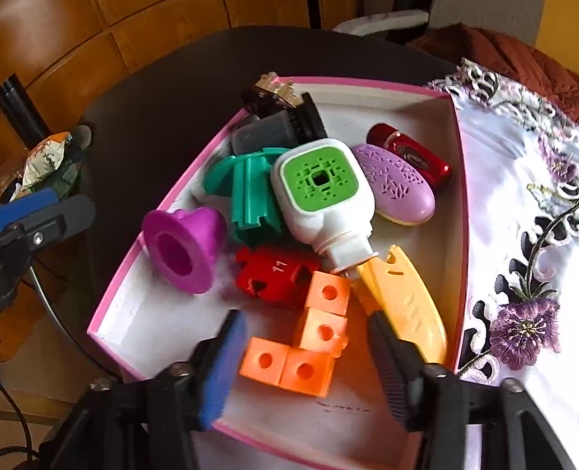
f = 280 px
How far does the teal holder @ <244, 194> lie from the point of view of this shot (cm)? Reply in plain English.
Its depth is about 15.8 centimetres.
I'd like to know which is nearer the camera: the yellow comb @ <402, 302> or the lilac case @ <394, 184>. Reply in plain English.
The yellow comb is nearer the lens.
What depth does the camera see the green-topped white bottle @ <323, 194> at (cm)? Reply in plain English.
Roughly 14.0 centimetres from the viewpoint.
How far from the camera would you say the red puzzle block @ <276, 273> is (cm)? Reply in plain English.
Approximately 14.8 centimetres.
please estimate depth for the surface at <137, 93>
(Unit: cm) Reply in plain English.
The camera is 45.0 centimetres from the surface at <137, 93>.
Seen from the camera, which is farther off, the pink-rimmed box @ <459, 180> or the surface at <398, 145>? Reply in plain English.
I'd go with the surface at <398, 145>.
